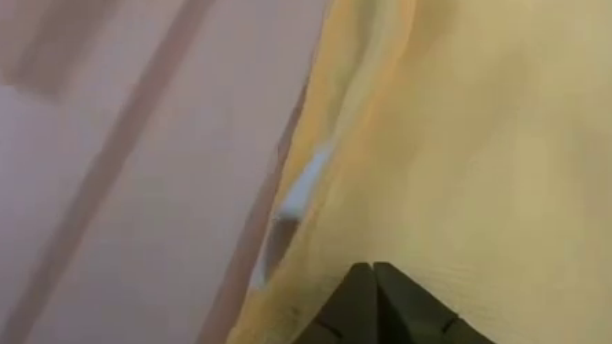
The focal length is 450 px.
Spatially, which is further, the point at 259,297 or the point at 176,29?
the point at 176,29

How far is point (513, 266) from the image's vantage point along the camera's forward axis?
0.121 meters

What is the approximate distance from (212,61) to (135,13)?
27 millimetres

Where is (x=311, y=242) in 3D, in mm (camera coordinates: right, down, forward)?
(2, 19, 117)

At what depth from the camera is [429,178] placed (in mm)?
125

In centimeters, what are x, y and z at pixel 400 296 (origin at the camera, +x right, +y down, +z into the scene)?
(1.8, 2.4, 8.3)

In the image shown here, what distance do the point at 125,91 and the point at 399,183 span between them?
0.079 metres

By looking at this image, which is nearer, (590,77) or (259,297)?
(259,297)

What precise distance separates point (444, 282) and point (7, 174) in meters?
0.117

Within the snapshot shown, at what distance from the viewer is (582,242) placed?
127 millimetres

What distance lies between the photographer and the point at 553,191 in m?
0.130

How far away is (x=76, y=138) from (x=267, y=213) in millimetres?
54

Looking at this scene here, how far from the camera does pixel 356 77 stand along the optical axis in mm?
133

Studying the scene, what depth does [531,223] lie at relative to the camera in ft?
0.413

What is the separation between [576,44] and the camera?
14.4cm

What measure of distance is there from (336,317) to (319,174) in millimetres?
55

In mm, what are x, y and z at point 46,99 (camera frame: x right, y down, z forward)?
(-69, -19, 122)

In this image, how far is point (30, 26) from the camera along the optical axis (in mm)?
129

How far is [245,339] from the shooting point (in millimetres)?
108

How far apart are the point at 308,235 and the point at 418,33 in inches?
2.83
